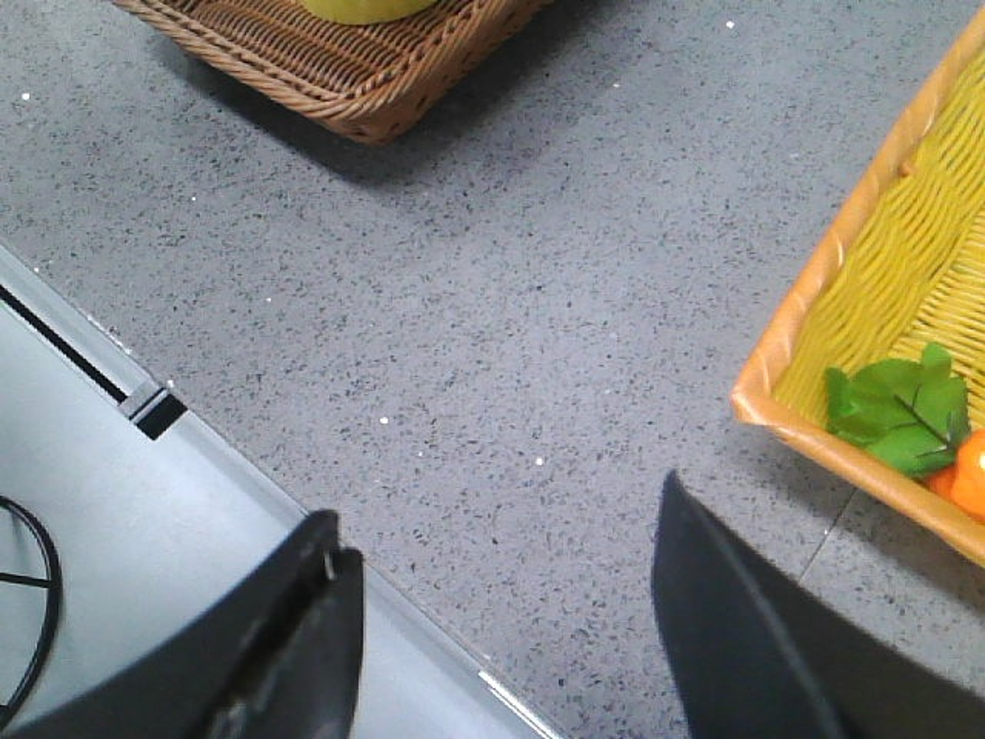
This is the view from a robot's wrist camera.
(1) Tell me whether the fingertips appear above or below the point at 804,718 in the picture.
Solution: Above.
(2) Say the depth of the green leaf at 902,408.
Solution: 275 millimeters.
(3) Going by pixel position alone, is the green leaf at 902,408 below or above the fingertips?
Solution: Above.
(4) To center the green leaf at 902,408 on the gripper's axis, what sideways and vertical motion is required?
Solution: Right by 145 millimeters and down by 45 millimeters.
